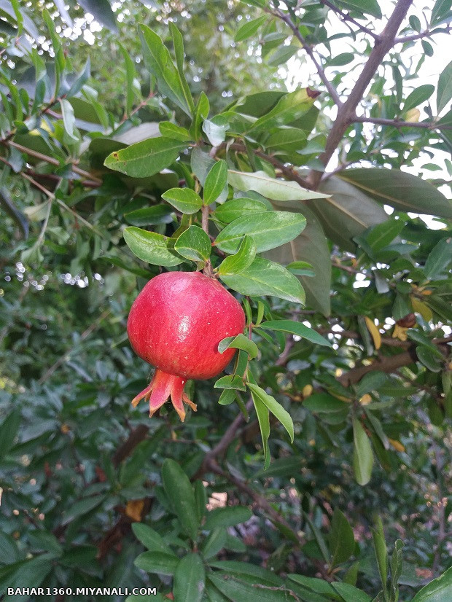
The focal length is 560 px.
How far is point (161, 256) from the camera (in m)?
0.350
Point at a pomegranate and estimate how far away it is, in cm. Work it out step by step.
Position in the image: (182, 333)
Edge pixels: (152, 415), (198, 272)
Apparent size = √((198 - 152)² + (415 - 272)²) = 150 px
Real size ≈ 9.0 cm
Depth = focal length × real size / apparent size = 560 × 9.0 / 150 = 33.6 cm
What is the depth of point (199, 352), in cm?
33.5
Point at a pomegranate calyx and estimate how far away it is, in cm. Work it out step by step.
Position in the image: (164, 392)
Edge pixels: (138, 393), (195, 404)
Apparent size = √((195 - 138)² + (404 - 393)²) = 58 px
Real size ≈ 3.8 cm
Depth = focal length × real size / apparent size = 560 × 3.8 / 58 = 36.7 cm
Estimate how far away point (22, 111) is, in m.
0.480
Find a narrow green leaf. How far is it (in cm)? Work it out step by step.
Position in the image: (270, 186)
Edge pixels: (227, 176), (326, 197)
Apparent size = √((326 - 227)² + (197 - 176)²) = 101 px
Real size ≈ 7.0 cm
Depth = focal length × real size / apparent size = 560 × 7.0 / 101 = 38.8 cm
